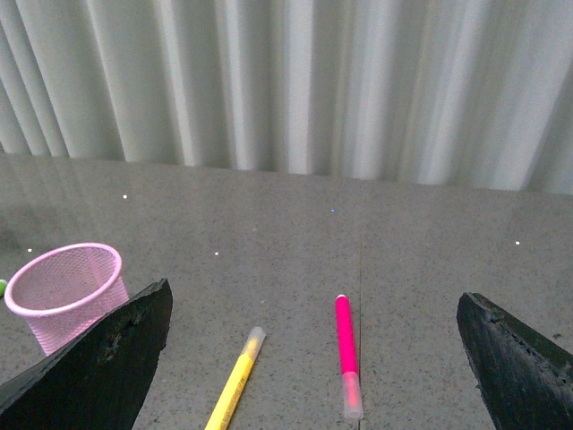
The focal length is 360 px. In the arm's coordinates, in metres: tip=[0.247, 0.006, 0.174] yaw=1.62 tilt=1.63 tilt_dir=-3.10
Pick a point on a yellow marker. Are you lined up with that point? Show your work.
Yellow marker: pixel (227, 402)
Going straight down, the gripper lands: below the picture
Offset right in the picture: about -0.064 m
Offset up in the picture: about 0.113 m
Picture right, in the arm's axes = (cos(yaw), sin(yaw)) = (cos(1.62), sin(1.62)) = (-0.049, 0.999)
Picture up, in the arm's axes = (-sin(yaw), cos(yaw)) = (-0.999, -0.049)
Move = offset right * picture right + offset up * picture up = -0.064 * (-0.049, 0.999) + 0.113 * (-0.999, -0.049) = (-0.110, -0.069) m
Goal = tip + move = (0.247, 0.006) + (-0.110, -0.069) = (0.137, -0.063) m
Length of the move = sqrt((-0.110)^2 + (-0.069)^2) = 0.130 m
Lined up (within 0.02 m)? 0.130 >= 0.02, so no
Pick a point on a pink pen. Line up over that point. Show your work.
Pink pen: pixel (349, 367)
Going straight down, the gripper lands: below the picture
Offset right in the picture: about 0.043 m
Offset up in the picture: about 0.149 m
Picture right, in the arm's axes = (cos(yaw), sin(yaw)) = (cos(1.62), sin(1.62)) = (-0.049, 0.999)
Picture up, in the arm's axes = (-sin(yaw), cos(yaw)) = (-0.999, -0.049)
Move = offset right * picture right + offset up * picture up = 0.043 * (-0.049, 0.999) + 0.149 * (-0.999, -0.049) = (-0.151, 0.036) m
Goal = tip + move = (0.247, 0.006) + (-0.151, 0.036) = (0.096, 0.042) m
Length of the move = sqrt((-0.151)^2 + 0.036^2) = 0.155 m
Already lined up (within 0.02 m)? 0.155 >= 0.02, so no
